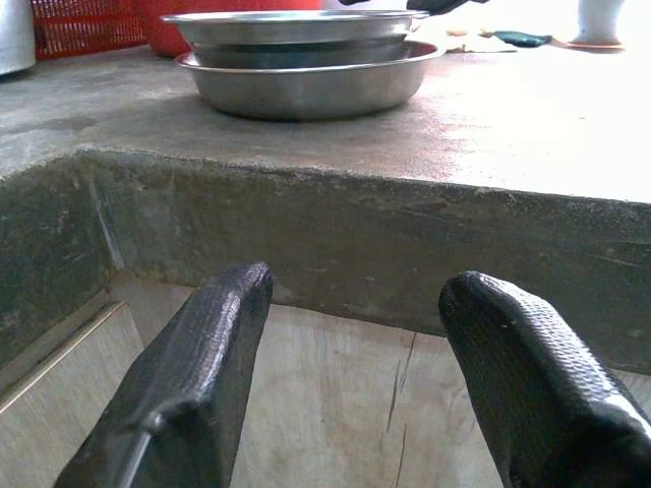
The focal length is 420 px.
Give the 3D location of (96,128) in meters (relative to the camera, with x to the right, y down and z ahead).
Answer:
(-0.132, -0.063, 0.234)

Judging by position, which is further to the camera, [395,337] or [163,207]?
[395,337]

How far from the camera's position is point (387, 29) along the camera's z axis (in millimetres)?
217

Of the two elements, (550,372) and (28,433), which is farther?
(28,433)

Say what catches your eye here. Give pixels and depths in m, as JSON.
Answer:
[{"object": "bowls", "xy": [305, 71], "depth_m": 0.201}]

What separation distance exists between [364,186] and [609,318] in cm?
11.0

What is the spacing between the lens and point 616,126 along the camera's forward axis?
0.723 ft

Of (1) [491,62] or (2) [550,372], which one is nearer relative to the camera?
(2) [550,372]

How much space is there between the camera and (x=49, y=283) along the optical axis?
0.196m

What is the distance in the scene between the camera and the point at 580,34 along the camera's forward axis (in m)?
0.506

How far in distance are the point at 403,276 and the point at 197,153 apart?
4.36 inches

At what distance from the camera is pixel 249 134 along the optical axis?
0.713 ft

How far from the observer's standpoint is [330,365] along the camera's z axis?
10.31 inches

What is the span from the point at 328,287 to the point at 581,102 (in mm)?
213

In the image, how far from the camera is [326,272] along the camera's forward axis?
194 mm

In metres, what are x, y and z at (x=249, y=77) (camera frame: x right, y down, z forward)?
(-0.040, -0.083, 0.210)

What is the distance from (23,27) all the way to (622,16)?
630mm

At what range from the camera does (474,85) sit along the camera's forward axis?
1.062 ft
